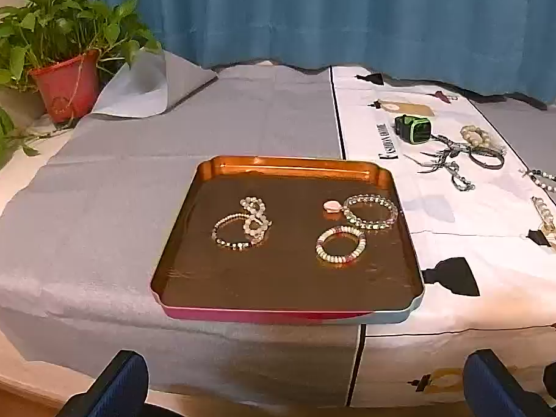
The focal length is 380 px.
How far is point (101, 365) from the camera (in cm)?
41.6
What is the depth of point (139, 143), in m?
0.567
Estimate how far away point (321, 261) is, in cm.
37.7
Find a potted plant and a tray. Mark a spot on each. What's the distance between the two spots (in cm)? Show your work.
Potted plant: at (64, 41), depth: about 53.5 cm
Tray: at (275, 281), depth: about 35.8 cm
Offset in the image plane: about 60.3 cm
Depth offset = 53.5 - 35.8 = 17.7 cm
Straight-line distance = sqrt(offset in the image plane^2 + depth offset^2) = sqrt(60.3^2 + 17.7^2) = 62.8 cm
